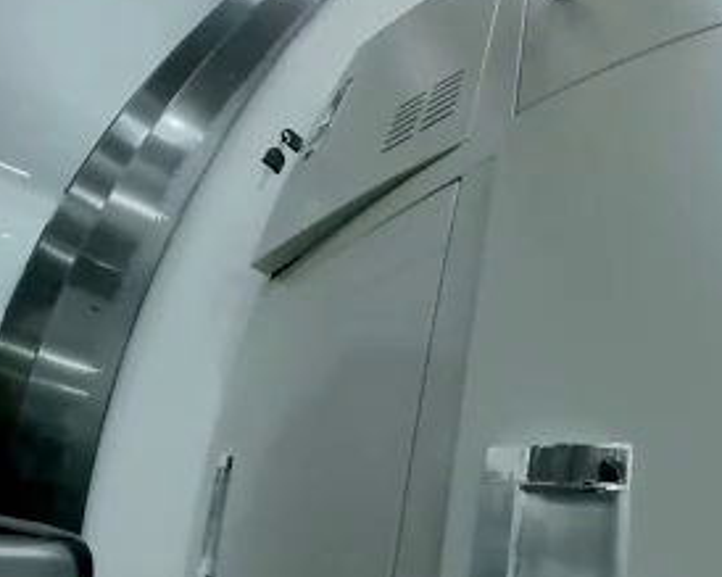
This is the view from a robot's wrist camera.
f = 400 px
What's the distance to the door handle at [565, 530] from the camera position? Answer in centimeters.
8.5
Next, the distance between the surface at [517, 235] and the door handle at [565, 530]. Answer in centimeters.
11.4
Tell me the distance from the viewpoint to the surface at [638, 454]. Answer in centimeters.
8.1
